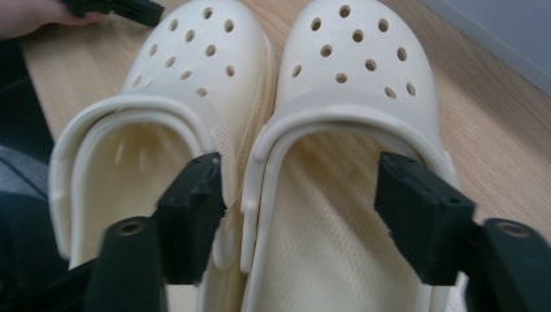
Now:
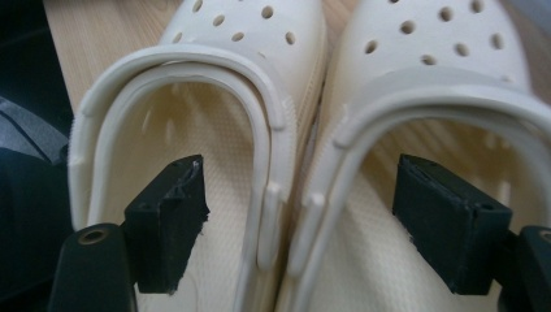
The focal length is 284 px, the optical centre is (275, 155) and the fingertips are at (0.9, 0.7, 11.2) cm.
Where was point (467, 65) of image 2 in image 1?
[375, 78]
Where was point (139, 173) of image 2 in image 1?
[117, 200]
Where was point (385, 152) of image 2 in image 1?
[328, 156]
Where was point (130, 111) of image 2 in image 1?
[96, 150]
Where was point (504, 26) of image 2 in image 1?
[408, 40]
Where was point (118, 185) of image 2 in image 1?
[96, 212]
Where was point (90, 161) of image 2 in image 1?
[68, 196]
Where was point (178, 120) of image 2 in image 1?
[150, 148]
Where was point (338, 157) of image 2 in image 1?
[261, 169]
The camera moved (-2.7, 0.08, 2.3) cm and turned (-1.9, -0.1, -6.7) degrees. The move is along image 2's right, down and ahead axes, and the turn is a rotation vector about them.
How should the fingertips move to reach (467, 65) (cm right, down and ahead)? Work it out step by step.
In image 1: (375, 78)
Lens distortion: small
Without the rotation = (375, 78) rotated by (1.9, 0.1, 6.7) degrees = (385, 80)
Disparity in x = 385 - 467 = -82 px
Pixels from centre = 385 - 275 = 110 px
Depth = (focal length × move right - pixels from centre × move ahead) / disparity = (284 × (-2.7) - 110 × 2.3) / (-82) = (-766.8 - 253) / (-82) = -1019.8 / (-82) = 12.4 cm
Right of the camera = (x - centre x) × depth / focal length = (467 - 275) × 12.4 / 284 = 8.4 cm
Down from the camera = (y - centre y) × depth / focal length = (65 - 155) × 12.4 / 284 = -3.9 cm
From the fingertips = (right, down, depth) - fingertips = (8.4, -3.9, 12.4) - (0.9, 0.7, 11.2) = (7.5, -4.6, 1.2) cm
Between the fingers? no
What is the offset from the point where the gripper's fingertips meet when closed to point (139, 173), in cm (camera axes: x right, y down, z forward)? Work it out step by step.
In image 1: (117, 200)
Lens distortion: small
Without the rotation = (117, 200) rotated by (1.9, 0.1, 6.7) degrees = (115, 172)
Disparity in x = 115 - 139 = -24 px
Pixels from centre = 115 - 275 = -160 px
Depth = (focal length × move right - pixels from centre × move ahead) / disparity = (284 × (-2.7) - (-160) × 2.3) / (-24) = (-766.8 - (-368)) / (-24) = -398.8 / (-24) = 16.6 cm
Right of the camera = (x - centre x) × depth / focal length = (139 - 275) × 16.6 / 284 = -7.9 cm
Down from the camera = (y - centre y) × depth / focal length = (173 - 155) × 16.6 / 284 = 1.1 cm
From the fingertips = (right, down, depth) - fingertips = (-7.9, 1.1, 16.6) - (0.9, 0.7, 11.2) = (-8.8, 0.4, 5.4) cm
Between the fingers? no
